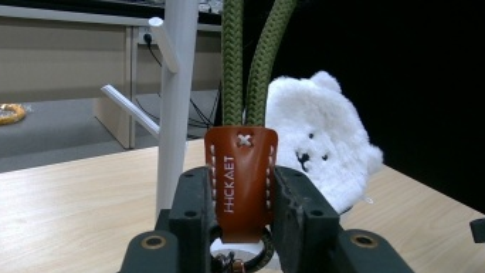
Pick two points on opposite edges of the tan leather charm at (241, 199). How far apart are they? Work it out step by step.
Real size: about 3.8 cm
Edges: (241, 127), (241, 242)
Size in pixels = 242 - 127 = 115 px
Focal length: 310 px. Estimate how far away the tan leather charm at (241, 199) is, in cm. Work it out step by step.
Distance from the camera = focal length * real size / size in pixels = 310 * 3.8 / 115 = 10.2 cm
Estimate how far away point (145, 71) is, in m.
1.537
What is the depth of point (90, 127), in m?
1.885
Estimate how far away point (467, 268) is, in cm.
35.9
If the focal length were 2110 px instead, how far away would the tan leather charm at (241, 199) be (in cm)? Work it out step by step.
Distance from the camera = focal length * real size / size in pixels = 2110 * 3.8 / 115 = 69.7 cm
